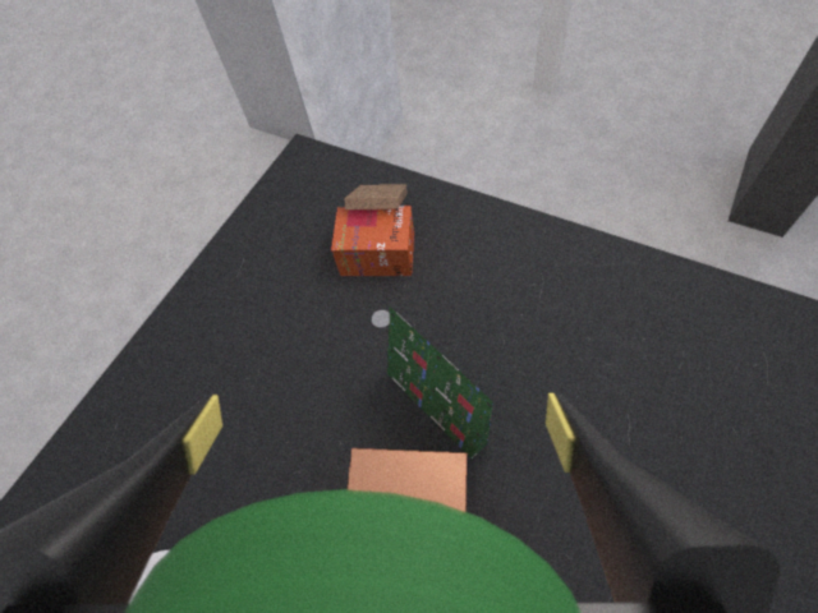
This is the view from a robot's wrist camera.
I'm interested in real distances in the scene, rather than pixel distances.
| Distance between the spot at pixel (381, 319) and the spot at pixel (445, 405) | 135 mm |
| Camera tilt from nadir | 30 deg |
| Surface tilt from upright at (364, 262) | 0 deg |
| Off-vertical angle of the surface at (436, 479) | 90 deg |
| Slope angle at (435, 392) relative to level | 80 deg |
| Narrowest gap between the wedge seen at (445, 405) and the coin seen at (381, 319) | 43 mm |
